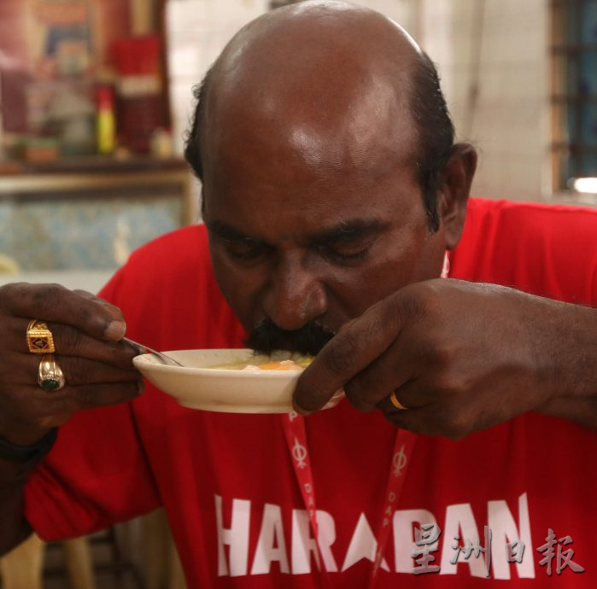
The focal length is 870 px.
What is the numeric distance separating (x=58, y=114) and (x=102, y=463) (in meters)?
4.18

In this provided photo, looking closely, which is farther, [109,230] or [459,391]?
[109,230]

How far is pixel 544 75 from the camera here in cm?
495

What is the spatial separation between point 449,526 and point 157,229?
4.07m

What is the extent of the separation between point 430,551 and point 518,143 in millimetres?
4267

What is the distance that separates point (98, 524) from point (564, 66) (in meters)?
4.26

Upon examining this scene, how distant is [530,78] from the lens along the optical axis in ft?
16.7

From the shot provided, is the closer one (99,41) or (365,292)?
(365,292)

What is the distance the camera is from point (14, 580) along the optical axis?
2150 millimetres

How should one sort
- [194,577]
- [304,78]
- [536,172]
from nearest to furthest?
[304,78] < [194,577] < [536,172]

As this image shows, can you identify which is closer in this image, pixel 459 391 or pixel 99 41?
pixel 459 391

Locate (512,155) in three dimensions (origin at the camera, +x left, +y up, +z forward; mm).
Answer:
(-1312, 853, 5344)

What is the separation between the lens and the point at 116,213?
16.9 ft

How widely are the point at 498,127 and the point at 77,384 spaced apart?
183 inches

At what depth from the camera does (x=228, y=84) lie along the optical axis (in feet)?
4.24

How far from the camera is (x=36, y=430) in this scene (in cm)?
133

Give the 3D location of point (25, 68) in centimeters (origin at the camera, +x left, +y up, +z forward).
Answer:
(169, 140, 539)

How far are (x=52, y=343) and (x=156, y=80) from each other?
176 inches

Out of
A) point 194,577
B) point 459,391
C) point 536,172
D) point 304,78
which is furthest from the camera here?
point 536,172

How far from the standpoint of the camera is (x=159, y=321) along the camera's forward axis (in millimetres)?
1645

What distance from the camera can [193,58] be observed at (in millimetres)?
5402

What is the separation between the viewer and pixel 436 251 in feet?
4.52

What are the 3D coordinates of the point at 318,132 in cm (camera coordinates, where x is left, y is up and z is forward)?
(-3, 22, 121)
